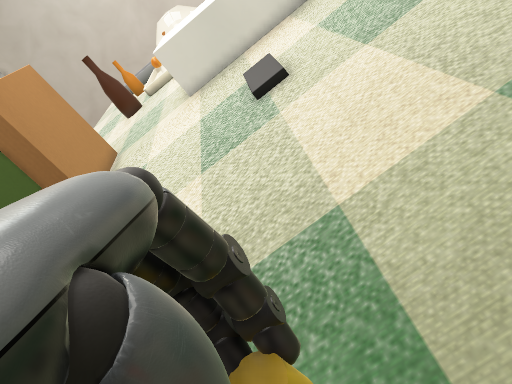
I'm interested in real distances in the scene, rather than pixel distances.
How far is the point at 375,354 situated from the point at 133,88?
215.9 cm

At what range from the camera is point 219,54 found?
1.250 m

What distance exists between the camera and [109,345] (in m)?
0.081

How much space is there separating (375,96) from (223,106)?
48.3cm

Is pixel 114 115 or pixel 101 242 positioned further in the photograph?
pixel 114 115

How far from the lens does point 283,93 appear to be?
0.749 meters

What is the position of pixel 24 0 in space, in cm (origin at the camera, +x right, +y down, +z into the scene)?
(-244.6, -202.3, 493.8)

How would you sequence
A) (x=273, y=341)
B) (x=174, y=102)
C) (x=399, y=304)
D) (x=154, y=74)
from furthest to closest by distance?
(x=154, y=74) > (x=174, y=102) > (x=399, y=304) > (x=273, y=341)

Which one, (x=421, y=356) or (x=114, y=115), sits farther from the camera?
(x=114, y=115)

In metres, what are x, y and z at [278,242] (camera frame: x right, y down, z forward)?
(0.020, 0.046, 0.422)

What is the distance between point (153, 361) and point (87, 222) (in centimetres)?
3.1

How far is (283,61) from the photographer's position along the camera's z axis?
2.965 ft

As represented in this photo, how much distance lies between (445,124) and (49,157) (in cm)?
88.6

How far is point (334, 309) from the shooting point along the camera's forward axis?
0.312m

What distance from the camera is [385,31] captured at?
65.2 cm

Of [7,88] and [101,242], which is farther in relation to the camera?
[7,88]

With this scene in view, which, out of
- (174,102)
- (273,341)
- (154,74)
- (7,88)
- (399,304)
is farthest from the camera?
(154,74)

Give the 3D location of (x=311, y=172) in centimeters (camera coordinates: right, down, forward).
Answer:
(5.7, -2.0, 48.1)

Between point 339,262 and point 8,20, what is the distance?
570.5 centimetres

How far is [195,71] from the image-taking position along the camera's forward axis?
4.137ft

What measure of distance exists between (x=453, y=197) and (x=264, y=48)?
0.881 meters

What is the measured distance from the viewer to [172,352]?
3.41 inches

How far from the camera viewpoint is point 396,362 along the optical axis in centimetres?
25.2
